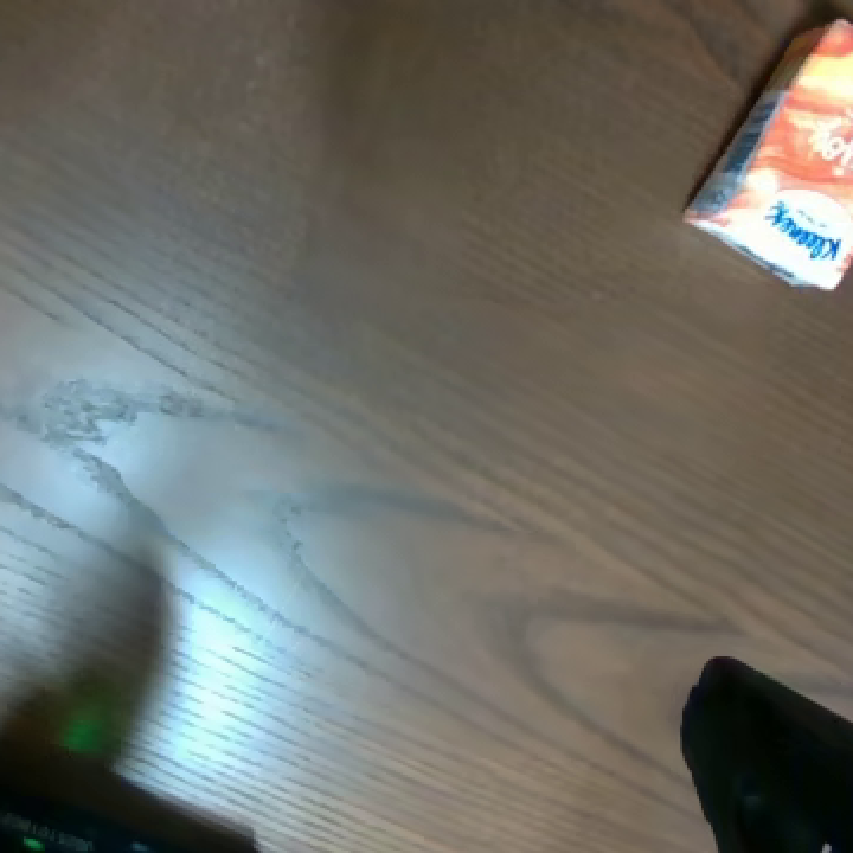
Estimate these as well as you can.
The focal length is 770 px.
The side offset from the fingertips to the orange box at (849, 110) works out to 0.177m to the right.
Counting only the direction the gripper points, the orange box at (849, 110) is ahead of the jaw tips by 0.202m.
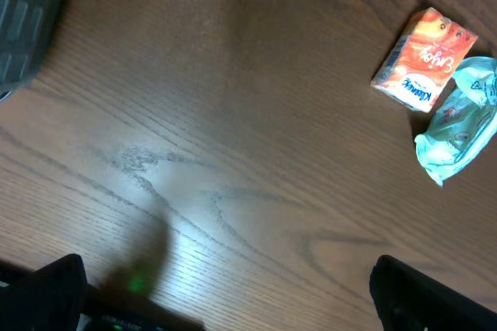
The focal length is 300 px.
The side offset from the fingertips to the teal packet at (478, 108) works out to 0.226m to the right.
Counting only the direction the gripper points, the teal packet at (478, 108) is ahead of the jaw tips by 0.191m.
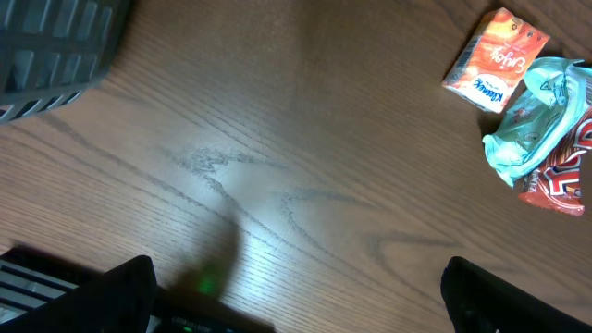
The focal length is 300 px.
The side offset from the fingertips to the orange box at (506, 43) works out to 0.177m to the right.
Counting only the direction the gripper points, the orange box at (506, 43) is ahead of the jaw tips by 0.202m.
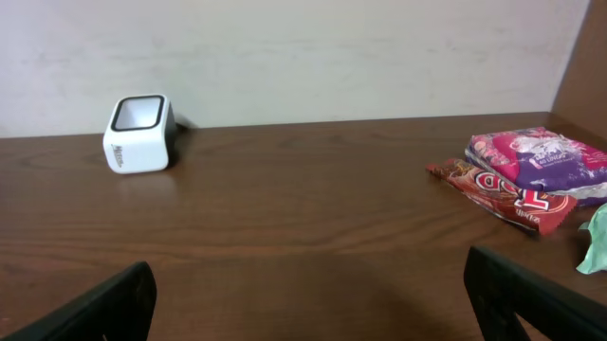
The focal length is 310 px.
The side offset from the fingertips to the teal packet at (589, 269) works out to 0.271m to the right.
Counting only the direction the gripper points, the brown-red snack packet at (532, 208) is ahead of the jaw tips by 0.197m.
